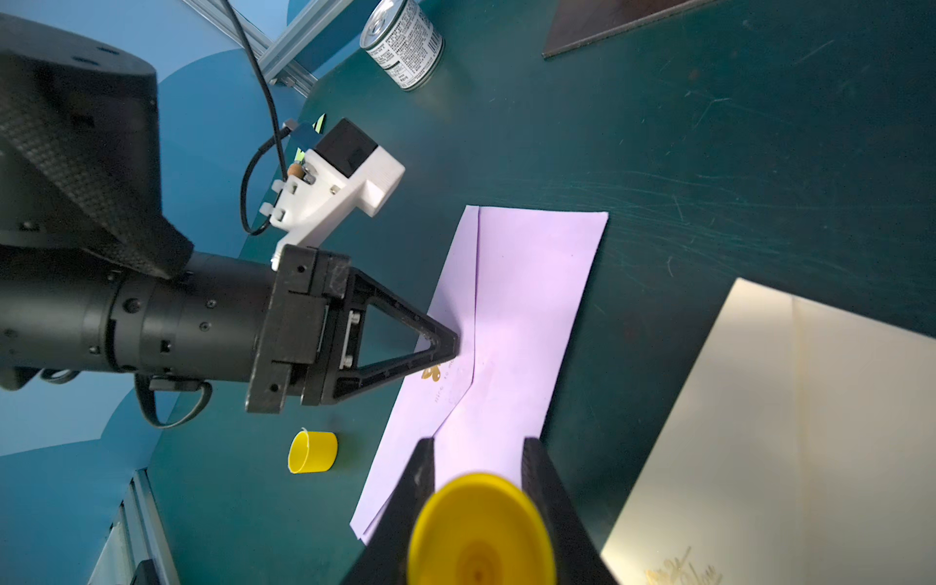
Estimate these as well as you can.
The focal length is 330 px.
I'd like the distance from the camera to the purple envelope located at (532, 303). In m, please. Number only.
0.198
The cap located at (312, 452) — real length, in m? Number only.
0.038
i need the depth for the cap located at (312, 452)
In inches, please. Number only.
9.6
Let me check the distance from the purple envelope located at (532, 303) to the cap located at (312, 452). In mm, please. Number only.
194
